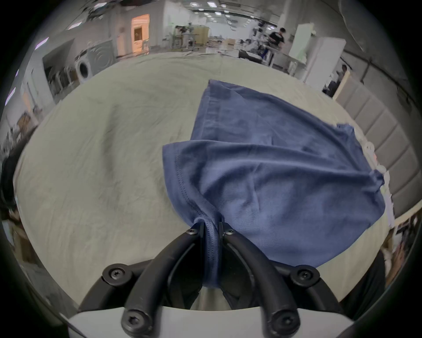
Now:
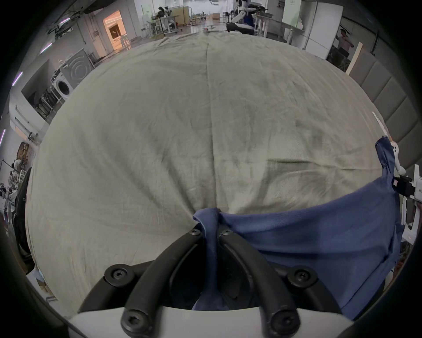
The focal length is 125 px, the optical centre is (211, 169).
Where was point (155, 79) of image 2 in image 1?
[193, 71]
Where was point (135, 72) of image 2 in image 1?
[176, 66]
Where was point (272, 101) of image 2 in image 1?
[261, 91]
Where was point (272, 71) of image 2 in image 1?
[264, 82]
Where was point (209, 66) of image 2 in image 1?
[227, 73]
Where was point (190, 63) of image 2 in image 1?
[215, 69]
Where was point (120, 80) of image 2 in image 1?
[164, 67]
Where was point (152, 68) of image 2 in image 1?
[189, 66]
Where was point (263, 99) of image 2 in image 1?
[256, 90]
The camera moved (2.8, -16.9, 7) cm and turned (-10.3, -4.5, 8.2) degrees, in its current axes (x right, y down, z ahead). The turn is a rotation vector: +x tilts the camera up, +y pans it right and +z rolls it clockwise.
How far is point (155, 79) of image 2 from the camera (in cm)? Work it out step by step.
In image 1: (193, 71)
Lens distortion: too large to triangulate
Depth ≈ 18.0 cm
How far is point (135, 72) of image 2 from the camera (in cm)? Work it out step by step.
In image 1: (176, 66)
Lens distortion: too large to triangulate
Depth ≈ 20.8 cm
